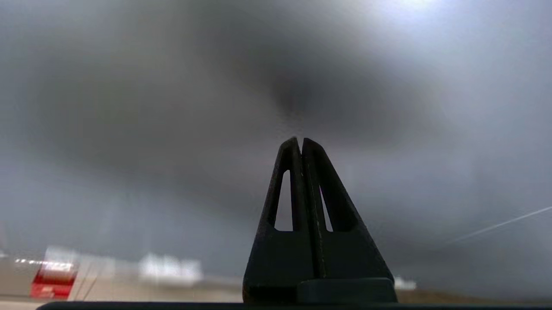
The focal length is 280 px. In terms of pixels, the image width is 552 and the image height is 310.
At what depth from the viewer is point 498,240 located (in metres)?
0.308

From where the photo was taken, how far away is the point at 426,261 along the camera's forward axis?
13.85 inches

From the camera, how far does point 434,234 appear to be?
28.7 centimetres

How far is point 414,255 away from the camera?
33.4 centimetres

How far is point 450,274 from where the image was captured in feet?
1.314
